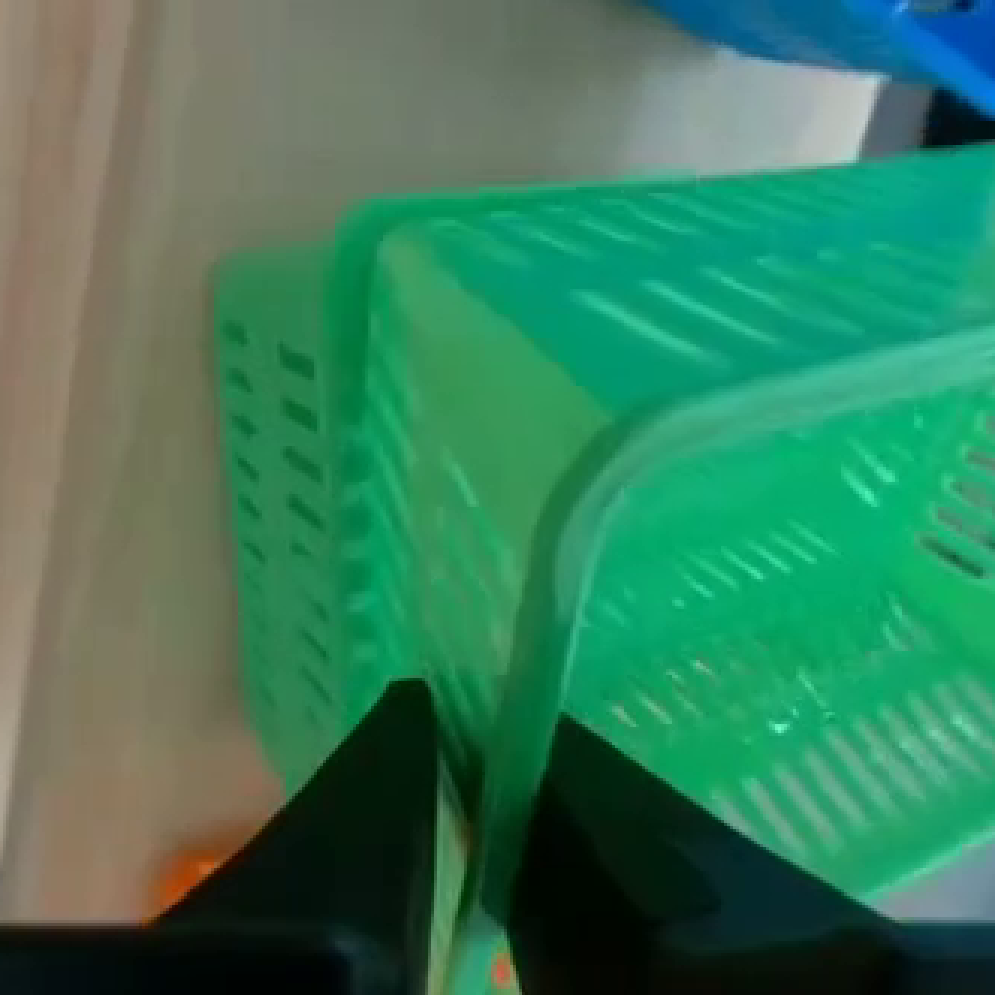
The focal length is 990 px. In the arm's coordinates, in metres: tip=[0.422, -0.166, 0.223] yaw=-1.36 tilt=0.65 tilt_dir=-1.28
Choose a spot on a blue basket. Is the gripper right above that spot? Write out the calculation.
Blue basket: at (881, 46)
Where the gripper would land: (267, 596)
Error right in the image: about 0.113 m
Error up in the image: about 0.082 m
Image right, in the arm's axes = (cos(yaw), sin(yaw)) = (cos(-1.36), sin(-1.36)) = (0.209, -0.978)
Image up, in the arm's axes = (-sin(yaw), cos(yaw)) = (0.978, 0.209)
Move = error right * image right + error up * image up = 0.113 * (0.209, -0.978) + 0.082 * (0.978, 0.209) = (0.104, -0.093) m
New position = tip + move = (0.422, -0.166) + (0.104, -0.093) = (0.526, -0.259) m
Length of the move = sqrt(0.104^2 + (-0.093)^2) = 0.140 m
Lined up (within 0.02 m)? 0.140 >= 0.02, so no
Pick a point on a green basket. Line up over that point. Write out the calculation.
Green basket: at (897, 514)
Where the gripper would land: (267, 596)
Error right in the image: about 0.144 m
Error up in the image: about -0.006 m (as if seen from straight overhead; perspective puts the point's pixel above the landing spot)
Image right, in the arm's axes = (cos(yaw), sin(yaw)) = (cos(-1.36), sin(-1.36)) = (0.209, -0.978)
Image up, in the arm's axes = (-sin(yaw), cos(yaw)) = (0.978, 0.209)
Move = error right * image right + error up * image up = 0.144 * (0.209, -0.978) + (-0.006) * (0.978, 0.209) = (0.024, -0.142) m
New position = tip + move = (0.422, -0.166) + (0.024, -0.142) = (0.446, -0.308) m
Length of the move = sqrt(0.024^2 + (-0.142)^2) = 0.144 m
Lined up already (within 0.02 m)? 0.144 >= 0.02, so no
